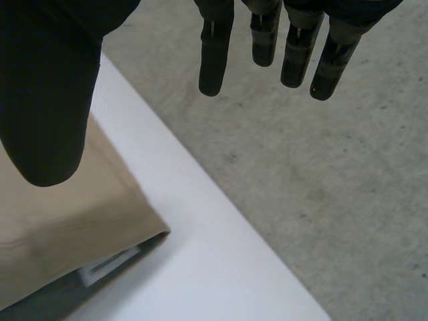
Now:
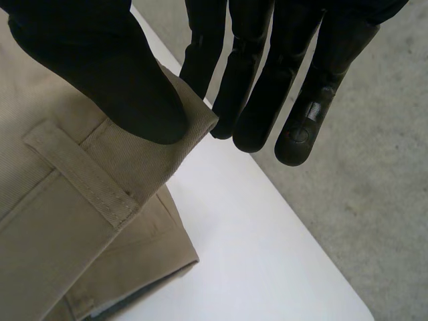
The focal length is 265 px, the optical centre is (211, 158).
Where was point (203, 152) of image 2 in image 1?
[145, 166]
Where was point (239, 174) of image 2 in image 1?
[189, 188]
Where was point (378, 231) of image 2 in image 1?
[333, 236]
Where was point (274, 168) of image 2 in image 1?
[226, 178]
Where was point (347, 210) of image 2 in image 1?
[302, 218]
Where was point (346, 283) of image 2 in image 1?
[307, 294]
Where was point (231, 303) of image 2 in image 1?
out of view
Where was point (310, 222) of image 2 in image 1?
[267, 233]
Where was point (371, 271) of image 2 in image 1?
[329, 277]
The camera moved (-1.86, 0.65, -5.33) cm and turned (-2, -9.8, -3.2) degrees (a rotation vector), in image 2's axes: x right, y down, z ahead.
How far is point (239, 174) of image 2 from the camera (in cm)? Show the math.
Match in image 1: (189, 188)
Lens distortion: small
Corrected for the turn = (189, 188) rotated by (2, 9.8, 3.2) degrees = (233, 179)
Parallax in x = 233 - 239 = -6 px, too small to triangulate
Estimated depth ≈ 56.3 cm
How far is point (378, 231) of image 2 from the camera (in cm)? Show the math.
Match in image 1: (333, 236)
Lens distortion: small
Corrected for the turn = (333, 236) rotated by (2, 9.8, 3.2) degrees = (387, 242)
Parallax in y = 242 - 231 = 11 px
Pixels from centre = 242 - 158 = 84 px
Depth = (focal length · move down - pixels from centre · move ahead) / parallax = (265 · 0.65 - 84 · (-5.33)) / 11 = (172.25 - (-447.72)) / 11 = 619.97 / 11 = 56.4 cm
